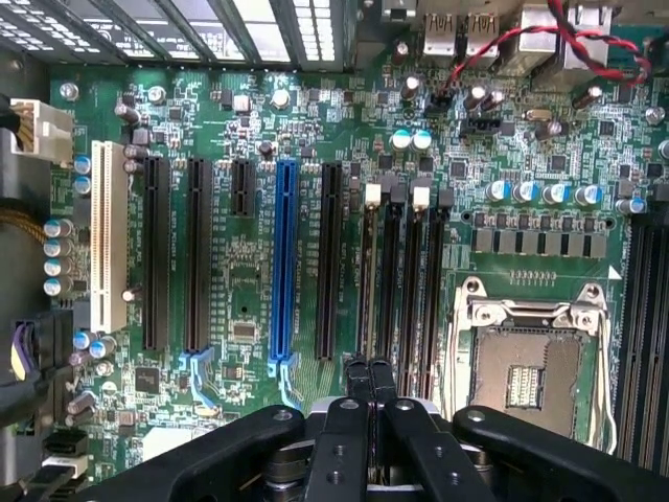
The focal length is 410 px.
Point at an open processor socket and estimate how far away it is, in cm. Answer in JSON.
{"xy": [525, 380], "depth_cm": 19.3}
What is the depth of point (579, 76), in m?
0.165
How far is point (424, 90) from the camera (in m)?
0.186
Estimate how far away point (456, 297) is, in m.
0.190
